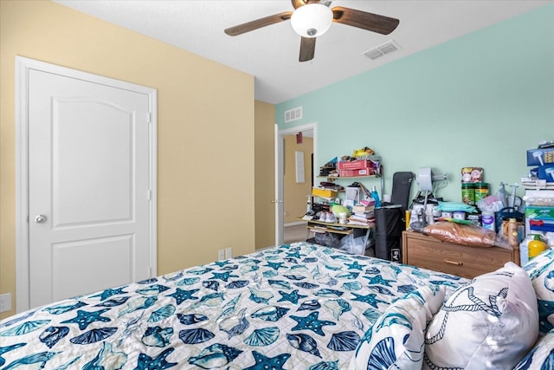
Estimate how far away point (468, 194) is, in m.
2.361
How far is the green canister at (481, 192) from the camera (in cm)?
231.4
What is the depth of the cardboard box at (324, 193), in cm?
352.3
